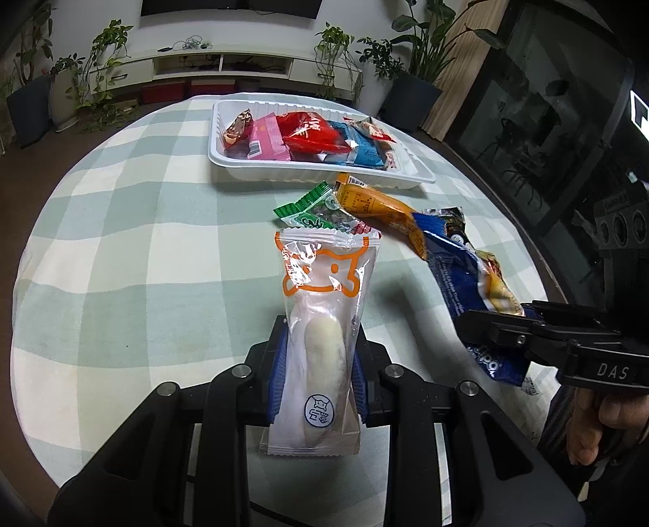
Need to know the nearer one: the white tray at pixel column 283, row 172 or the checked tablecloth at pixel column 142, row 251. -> checked tablecloth
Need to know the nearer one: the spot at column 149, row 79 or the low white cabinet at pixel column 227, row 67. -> spot at column 149, row 79
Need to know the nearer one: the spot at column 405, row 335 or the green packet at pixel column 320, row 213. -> spot at column 405, row 335
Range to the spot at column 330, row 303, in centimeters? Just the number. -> 11.0
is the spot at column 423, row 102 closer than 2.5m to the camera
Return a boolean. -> True
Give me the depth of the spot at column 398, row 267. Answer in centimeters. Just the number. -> 21.5
